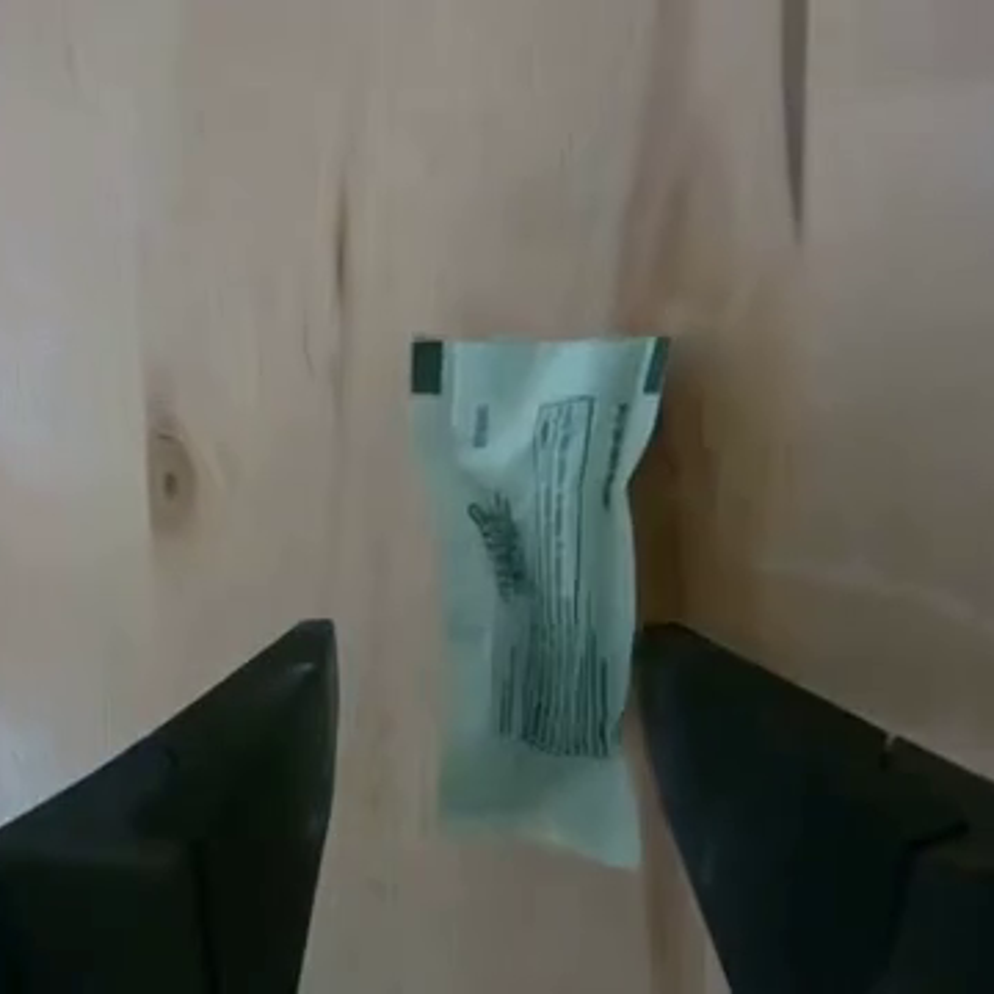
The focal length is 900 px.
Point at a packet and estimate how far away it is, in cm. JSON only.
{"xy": [528, 410], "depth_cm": 10.6}
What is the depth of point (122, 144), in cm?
12.6
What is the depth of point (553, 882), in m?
0.118
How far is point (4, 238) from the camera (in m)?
0.134
